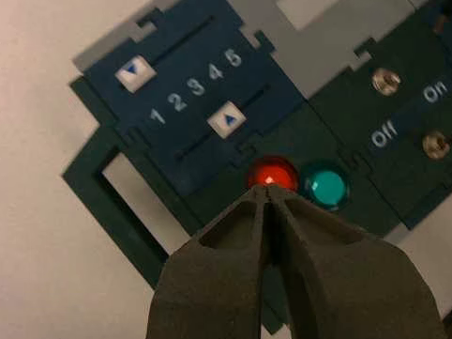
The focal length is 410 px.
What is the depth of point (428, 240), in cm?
35.0
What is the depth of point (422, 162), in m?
0.263
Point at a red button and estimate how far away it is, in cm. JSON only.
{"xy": [272, 170], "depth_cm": 24.5}
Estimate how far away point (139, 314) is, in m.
0.326
